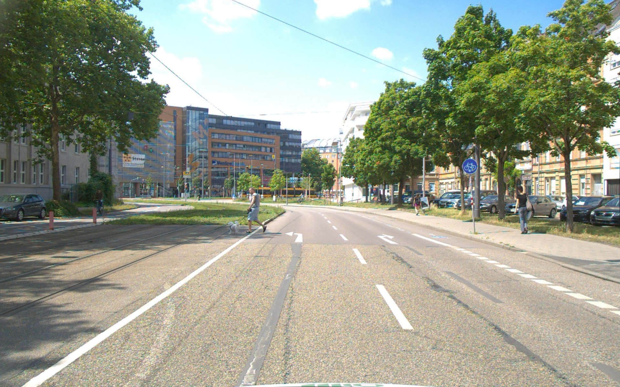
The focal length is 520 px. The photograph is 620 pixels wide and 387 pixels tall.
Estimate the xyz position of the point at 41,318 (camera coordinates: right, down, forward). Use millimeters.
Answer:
(-3434, 1532, 6544)

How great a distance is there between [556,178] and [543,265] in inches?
1836

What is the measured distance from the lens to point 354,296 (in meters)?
8.02

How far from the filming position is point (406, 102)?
27905 millimetres

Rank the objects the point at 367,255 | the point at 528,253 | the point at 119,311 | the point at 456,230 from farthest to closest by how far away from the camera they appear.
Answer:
the point at 456,230 → the point at 528,253 → the point at 367,255 → the point at 119,311

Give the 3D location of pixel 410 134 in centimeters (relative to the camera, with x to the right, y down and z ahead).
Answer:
(898, -500, 4920)

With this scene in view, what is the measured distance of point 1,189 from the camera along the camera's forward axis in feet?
143

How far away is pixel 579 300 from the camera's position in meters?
8.30

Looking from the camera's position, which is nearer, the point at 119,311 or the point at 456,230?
the point at 119,311

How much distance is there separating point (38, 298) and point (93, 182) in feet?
151

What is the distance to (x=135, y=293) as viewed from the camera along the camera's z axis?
26.6ft

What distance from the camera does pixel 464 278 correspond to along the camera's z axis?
33.1 ft

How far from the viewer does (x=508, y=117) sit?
72.2 ft

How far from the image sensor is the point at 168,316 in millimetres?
6552

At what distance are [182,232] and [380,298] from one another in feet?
42.7

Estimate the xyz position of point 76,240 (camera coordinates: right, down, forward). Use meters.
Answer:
(-7.59, 1.52, 16.54)

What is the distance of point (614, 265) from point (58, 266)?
493 inches

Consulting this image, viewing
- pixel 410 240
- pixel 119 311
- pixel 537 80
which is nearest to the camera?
pixel 119 311

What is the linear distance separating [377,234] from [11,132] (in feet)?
125

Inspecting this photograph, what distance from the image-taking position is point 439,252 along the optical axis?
14368 millimetres

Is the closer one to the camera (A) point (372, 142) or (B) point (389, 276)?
(B) point (389, 276)

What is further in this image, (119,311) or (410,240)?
(410,240)

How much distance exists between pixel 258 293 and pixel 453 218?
2580 centimetres
